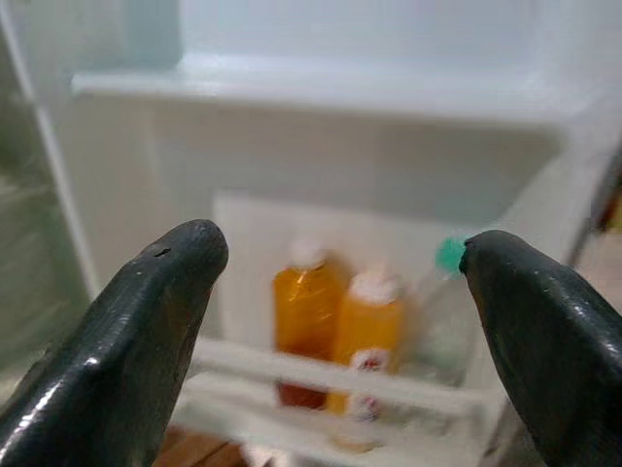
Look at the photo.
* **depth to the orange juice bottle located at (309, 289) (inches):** 12.9
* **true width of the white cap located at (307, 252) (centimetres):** 3.2
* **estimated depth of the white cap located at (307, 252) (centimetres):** 33.0
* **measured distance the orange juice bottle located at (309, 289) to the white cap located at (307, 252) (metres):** 0.031
